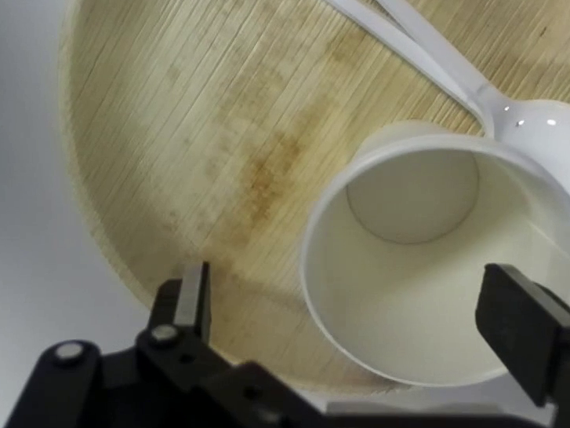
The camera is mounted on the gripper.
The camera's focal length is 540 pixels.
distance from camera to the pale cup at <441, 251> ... 246 millimeters
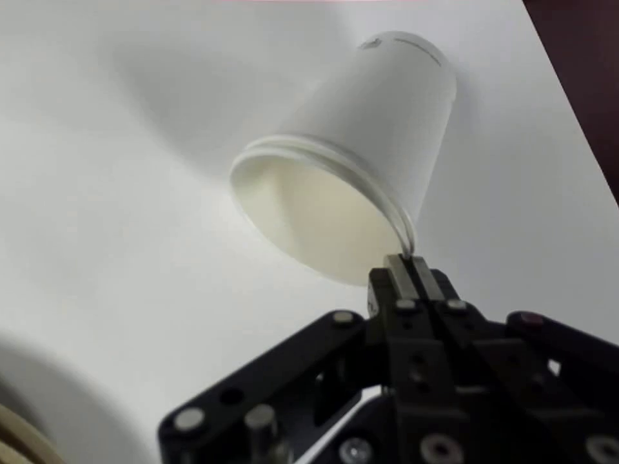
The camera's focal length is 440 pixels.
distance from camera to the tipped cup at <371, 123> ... 164 millimeters
